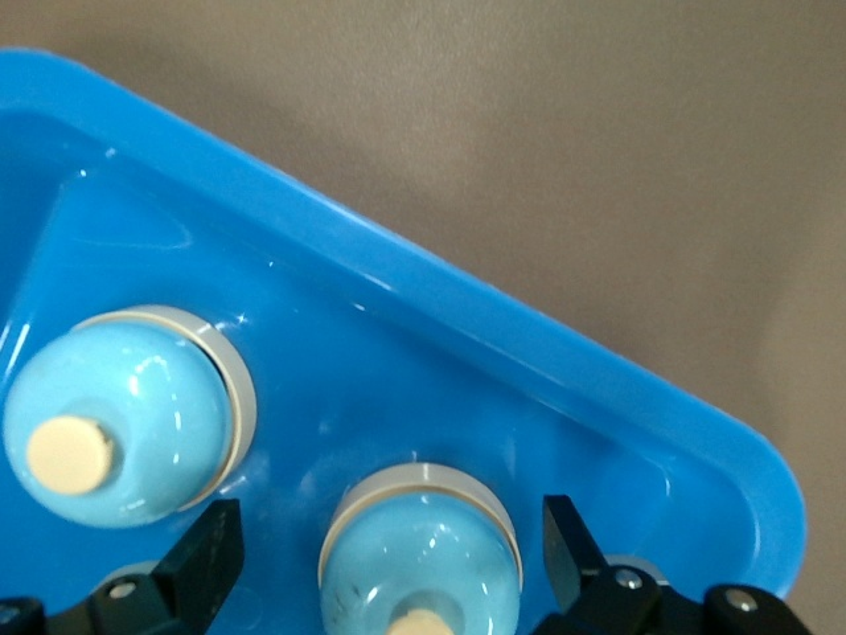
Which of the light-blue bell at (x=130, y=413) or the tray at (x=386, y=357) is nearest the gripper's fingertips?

The tray.

